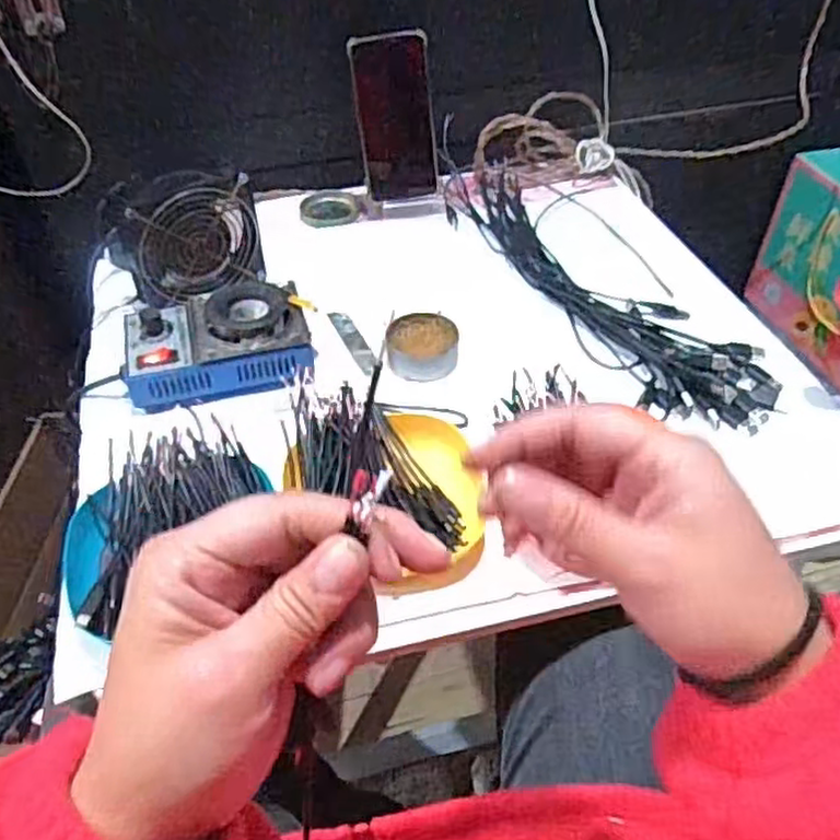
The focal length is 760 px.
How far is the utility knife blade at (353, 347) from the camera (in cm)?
69.1
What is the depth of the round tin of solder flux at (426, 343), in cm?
66.7
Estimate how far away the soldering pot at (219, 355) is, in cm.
64.3
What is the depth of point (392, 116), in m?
0.781
